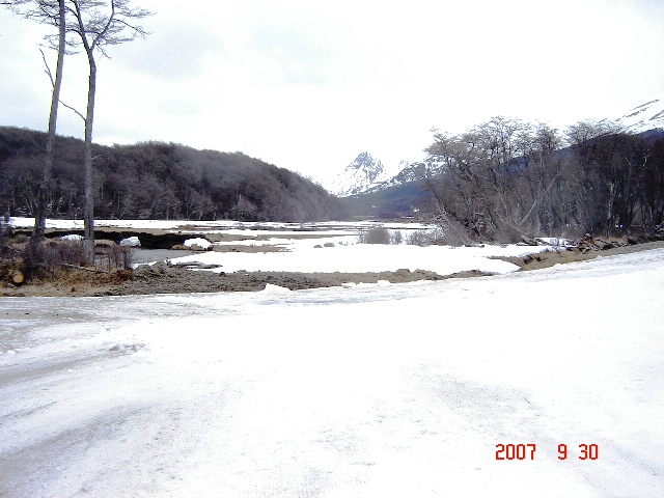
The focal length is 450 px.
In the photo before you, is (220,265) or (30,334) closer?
(30,334)

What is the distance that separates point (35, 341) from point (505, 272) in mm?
15733

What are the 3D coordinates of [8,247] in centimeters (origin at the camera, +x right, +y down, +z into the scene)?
(-935, -5, 1311)

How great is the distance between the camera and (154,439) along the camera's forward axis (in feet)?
11.2

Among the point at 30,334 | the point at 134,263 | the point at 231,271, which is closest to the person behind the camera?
the point at 30,334

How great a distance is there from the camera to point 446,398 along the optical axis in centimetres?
409

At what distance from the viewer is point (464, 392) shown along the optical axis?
4215 millimetres

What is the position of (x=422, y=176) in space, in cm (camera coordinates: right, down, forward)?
(724, -575, 3616)

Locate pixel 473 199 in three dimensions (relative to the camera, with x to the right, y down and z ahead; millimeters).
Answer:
(11041, -3842, 35344)

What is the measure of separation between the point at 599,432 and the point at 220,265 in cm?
1441

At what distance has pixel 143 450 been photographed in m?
3.26

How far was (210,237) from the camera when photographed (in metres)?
42.1

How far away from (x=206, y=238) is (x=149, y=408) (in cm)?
3876

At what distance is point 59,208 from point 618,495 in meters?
91.2

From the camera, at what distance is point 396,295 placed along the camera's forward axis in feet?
33.6

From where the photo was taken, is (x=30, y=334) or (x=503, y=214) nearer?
(x=30, y=334)

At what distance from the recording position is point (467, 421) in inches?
143

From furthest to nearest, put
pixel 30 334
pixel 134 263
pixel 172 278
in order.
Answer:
pixel 134 263 → pixel 172 278 → pixel 30 334

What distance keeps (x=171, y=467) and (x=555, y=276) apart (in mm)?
12053

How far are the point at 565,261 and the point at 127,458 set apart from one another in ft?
71.6

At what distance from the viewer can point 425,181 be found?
35.8m

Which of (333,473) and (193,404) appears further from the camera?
(193,404)

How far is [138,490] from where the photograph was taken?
2783 millimetres
